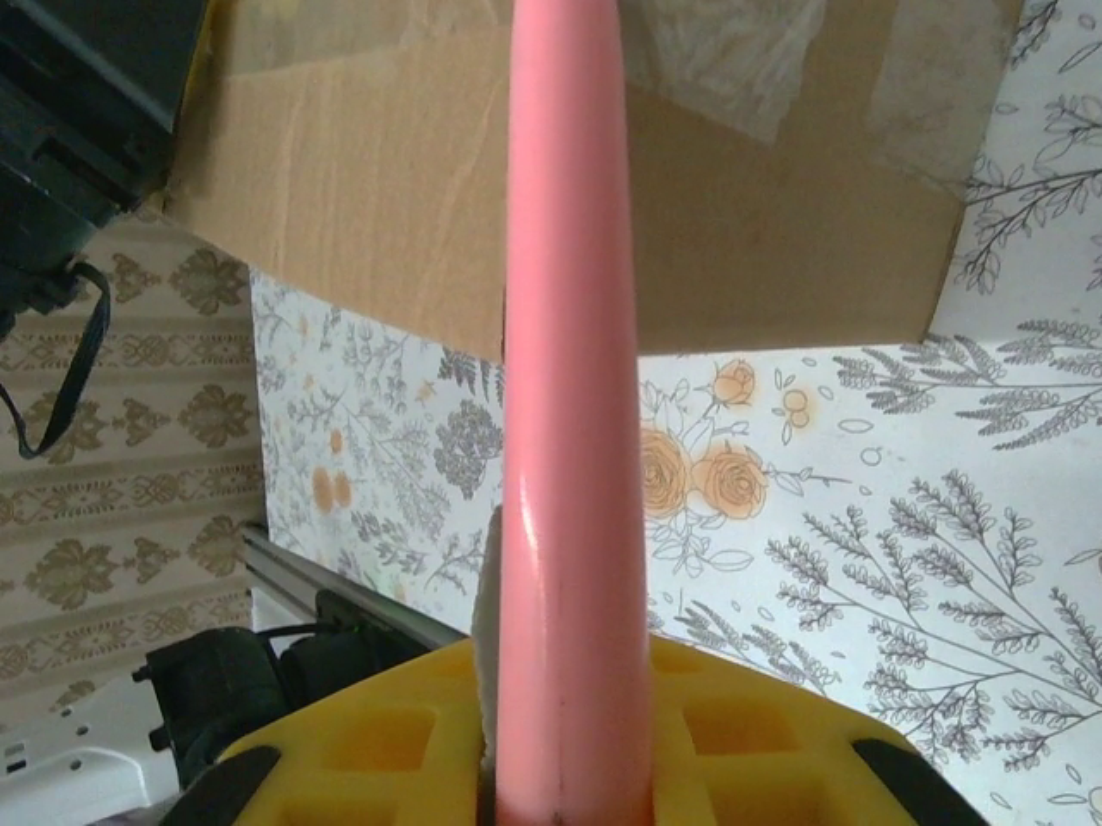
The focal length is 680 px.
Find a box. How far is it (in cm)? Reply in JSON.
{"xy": [804, 129], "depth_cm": 14.2}
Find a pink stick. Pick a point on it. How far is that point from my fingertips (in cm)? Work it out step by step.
Where the fingertips would meet: at (564, 668), depth ≈ 9.3 cm
Pink stick: at (575, 666), depth ≈ 5.1 cm
Forward = object depth - fingertip depth = 5.1 - 9.3 = -4.2 cm
Right of the fingertips ≈ 0.0 cm
Down from the fingertips ≈ -1.6 cm
Total distance = √(forward² + right² + down²) = √((-4.2)² + 0.0² + (-1.6)²) = 4.5 cm
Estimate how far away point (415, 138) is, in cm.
11.6
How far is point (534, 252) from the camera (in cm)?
5.6
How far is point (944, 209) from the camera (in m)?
0.190
